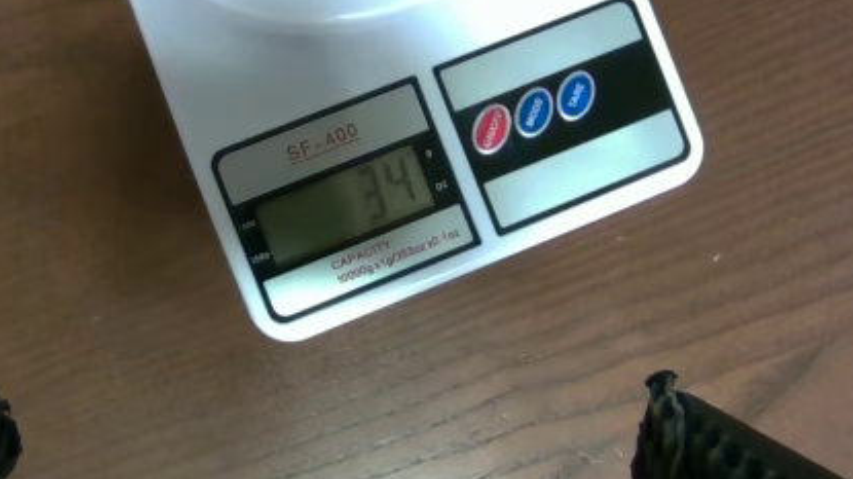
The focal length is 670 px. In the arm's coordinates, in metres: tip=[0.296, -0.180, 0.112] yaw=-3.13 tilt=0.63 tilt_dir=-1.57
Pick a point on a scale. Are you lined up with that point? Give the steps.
Scale: pixel (428, 93)
Going straight down, the gripper lands at: (322, 367)
Gap right in the picture ~ 0.032 m
Gap up in the picture ~ 0.084 m
Picture right, in the arm's axes = (cos(yaw), sin(yaw)) = (cos(-3.13), sin(-3.13)) = (-1.000, -0.012)
Picture up, in the arm's axes = (-sin(yaw), cos(yaw)) = (0.012, -1.000)
Move = gap right * picture right + gap up * picture up = 0.032 * (-1.000, -0.012) + 0.084 * (0.012, -1.000) = (-0.031, -0.084) m
New position = tip + move = (0.296, -0.180) + (-0.031, -0.084) = (0.265, -0.264) m
Length of the move = sqrt((-0.031)**2 + (-0.084)**2) = 0.090 m
Lined up (within 0.02 m)? 0.090 >= 0.02, so no
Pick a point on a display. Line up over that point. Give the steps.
Display: pixel (373, 194)
Going straight down, the gripper lands at: (322, 367)
Gap right in the picture ~ 0.015 m
Gap up in the picture ~ 0.053 m
Picture right, in the arm's axes = (cos(yaw), sin(yaw)) = (cos(-3.13), sin(-3.13)) = (-1.000, -0.012)
Picture up, in the arm's axes = (-sin(yaw), cos(yaw)) = (0.012, -1.000)
Move = gap right * picture right + gap up * picture up = 0.015 * (-1.000, -0.012) + 0.053 * (0.012, -1.000) = (-0.014, -0.053) m
New position = tip + move = (0.296, -0.180) + (-0.014, -0.053) = (0.282, -0.233) m
Length of the move = sqrt((-0.014)**2 + (-0.053)**2) = 0.055 m
Lined up to begin with (within 0.02 m)? 0.055 >= 0.02, so no
